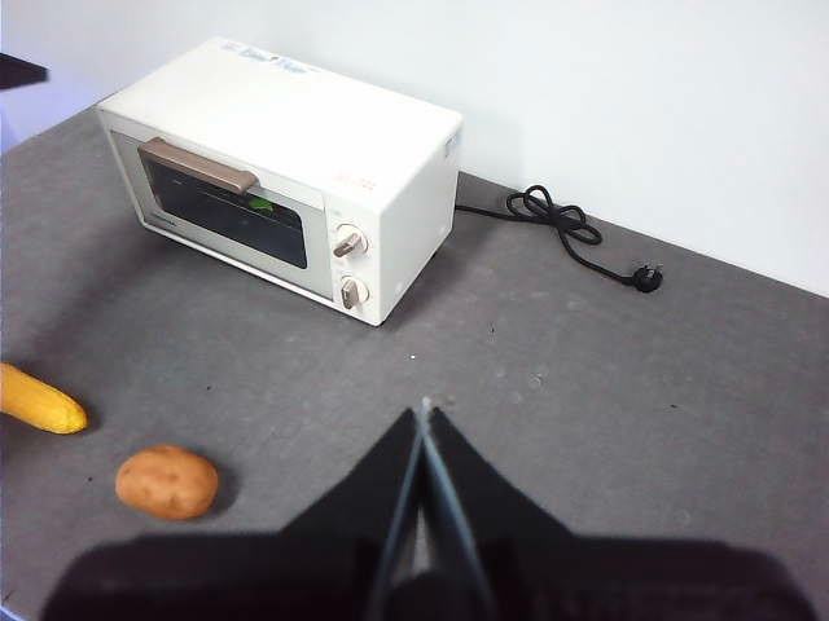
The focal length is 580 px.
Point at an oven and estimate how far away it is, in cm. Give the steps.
Position in the image: (377, 144)
Opposite edges: (116, 93), (449, 234)
Span in pixels = sqrt((449 - 116)**2 + (234 - 93)**2) = 362 px
True span ~ 42.3 cm
Depth = focal length * true span / span in pixels = 580 * 42.3 / 362 = 67.8 cm
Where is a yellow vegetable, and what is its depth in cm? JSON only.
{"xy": [39, 400], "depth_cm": 58.2}
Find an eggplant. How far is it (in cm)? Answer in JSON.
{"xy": [262, 206], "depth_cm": 63.9}
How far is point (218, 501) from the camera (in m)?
0.567
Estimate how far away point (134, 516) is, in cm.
55.0
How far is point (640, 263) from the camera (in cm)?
84.2
